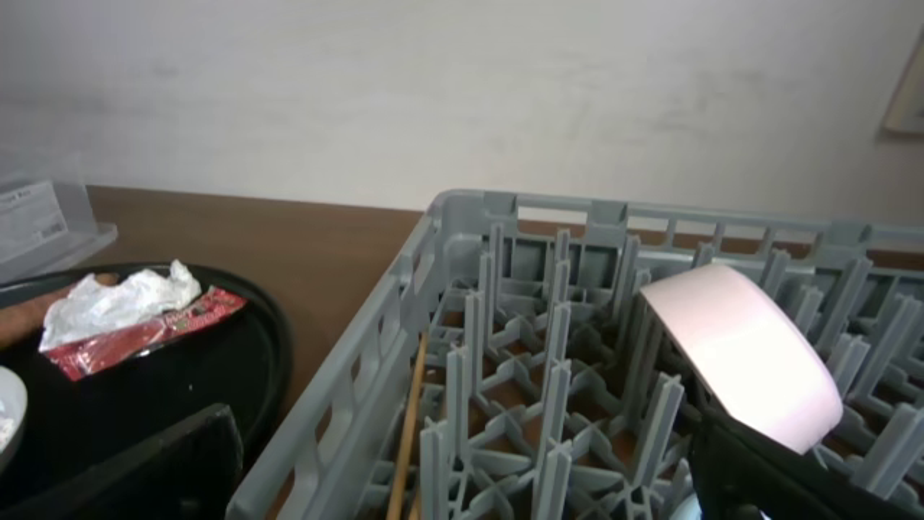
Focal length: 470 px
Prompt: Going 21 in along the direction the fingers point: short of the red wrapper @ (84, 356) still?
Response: no

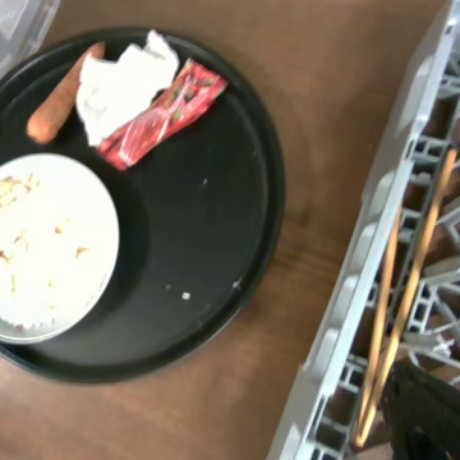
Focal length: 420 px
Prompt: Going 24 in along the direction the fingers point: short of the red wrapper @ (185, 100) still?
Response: no

